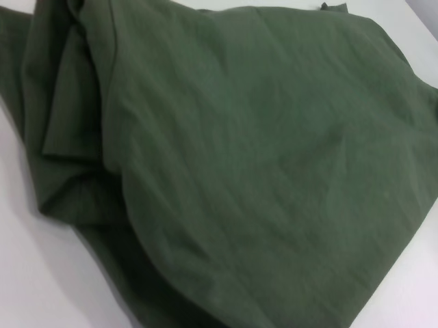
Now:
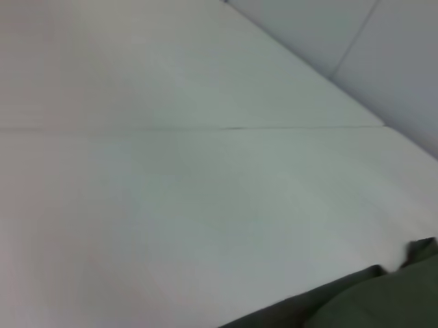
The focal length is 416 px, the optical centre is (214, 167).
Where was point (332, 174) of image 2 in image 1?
out of view
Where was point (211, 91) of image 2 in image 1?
out of view
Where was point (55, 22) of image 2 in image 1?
out of view
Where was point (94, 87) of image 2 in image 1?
out of view
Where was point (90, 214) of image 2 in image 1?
out of view
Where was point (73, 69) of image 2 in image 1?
out of view
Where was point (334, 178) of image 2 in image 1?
out of view
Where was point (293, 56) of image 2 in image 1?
out of view
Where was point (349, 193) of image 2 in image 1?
out of view
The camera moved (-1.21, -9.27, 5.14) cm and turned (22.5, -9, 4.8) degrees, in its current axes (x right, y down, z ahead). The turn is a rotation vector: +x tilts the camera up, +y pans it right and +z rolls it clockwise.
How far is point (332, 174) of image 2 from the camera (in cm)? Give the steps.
Match in image 1: out of view, so can't triangulate
Estimated depth ≈ 56.5 cm
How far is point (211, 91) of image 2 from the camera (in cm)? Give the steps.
Match in image 1: out of view, so can't triangulate
Estimated depth ≈ 61.9 cm
